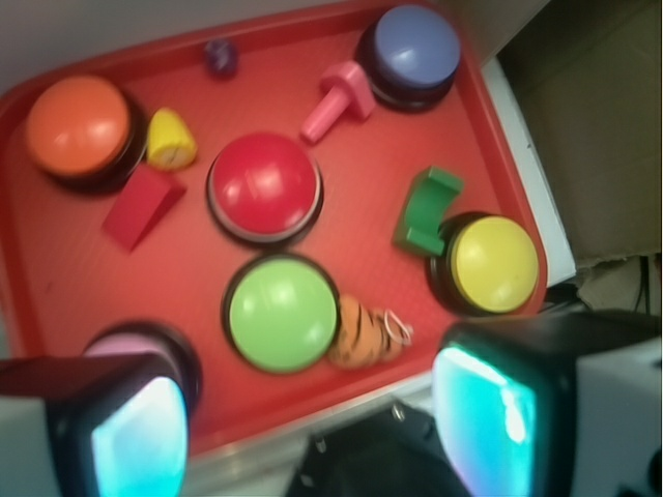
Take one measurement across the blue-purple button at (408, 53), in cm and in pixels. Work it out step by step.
Real size ≈ 8.1 cm
Opposite edges: (376, 21), (447, 92)
Size in pixels = sqrt((447 - 376)^2 + (92 - 21)^2) = 100 px
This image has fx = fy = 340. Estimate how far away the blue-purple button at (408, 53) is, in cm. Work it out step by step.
Distance from the camera = focal length * real size / size in pixels = 340 * 8.1 / 100 = 27.5 cm
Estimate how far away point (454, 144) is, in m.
0.29
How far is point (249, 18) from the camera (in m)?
0.27
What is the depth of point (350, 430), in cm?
24.0
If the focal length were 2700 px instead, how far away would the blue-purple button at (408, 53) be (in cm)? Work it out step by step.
Distance from the camera = focal length * real size / size in pixels = 2700 * 8.1 / 100 = 218.7 cm
